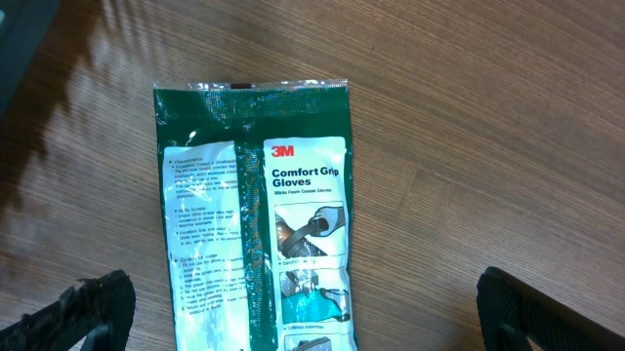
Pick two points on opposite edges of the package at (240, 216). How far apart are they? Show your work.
True size ≈ 13.3 cm
Opposite edges: (163, 219), (352, 214)
Apparent size = √((352 - 163)² + (219 - 214)²) = 189 px
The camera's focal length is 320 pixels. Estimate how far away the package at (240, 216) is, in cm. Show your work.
Distance = focal length · true size / apparent size = 320 · 13.3 / 189 = 22.5 cm
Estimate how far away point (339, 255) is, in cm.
22.8
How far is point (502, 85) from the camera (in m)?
0.28
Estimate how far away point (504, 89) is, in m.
0.28
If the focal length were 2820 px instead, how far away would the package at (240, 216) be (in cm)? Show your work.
Distance = focal length · true size / apparent size = 2820 · 13.3 / 189 = 198.4 cm
